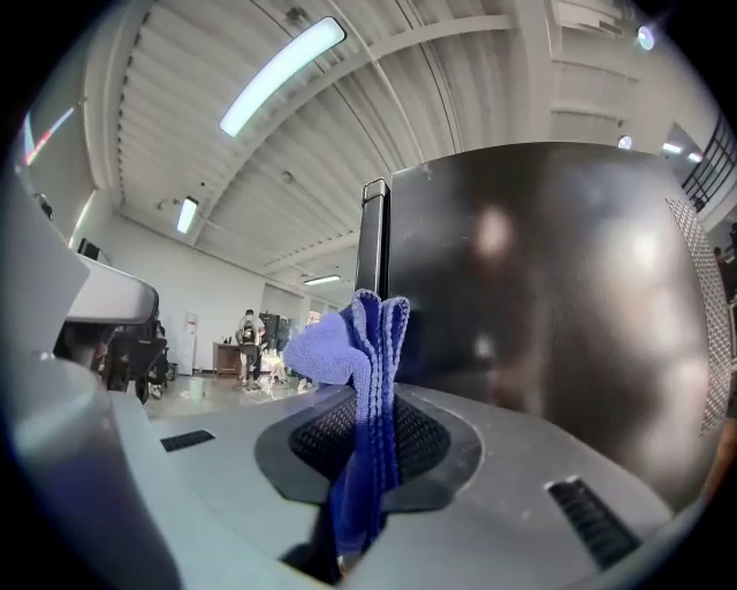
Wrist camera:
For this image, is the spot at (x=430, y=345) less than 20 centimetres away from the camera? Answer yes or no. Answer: yes
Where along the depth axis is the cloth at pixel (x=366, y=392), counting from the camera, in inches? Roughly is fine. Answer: Estimated at 3 inches.
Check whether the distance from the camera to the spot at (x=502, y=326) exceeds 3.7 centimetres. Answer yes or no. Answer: yes
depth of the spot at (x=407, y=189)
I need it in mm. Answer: 137 millimetres or so.
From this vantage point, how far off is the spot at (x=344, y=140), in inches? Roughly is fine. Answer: It's 54 inches away.
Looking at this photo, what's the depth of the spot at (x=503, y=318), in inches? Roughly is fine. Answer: It's 3 inches away.
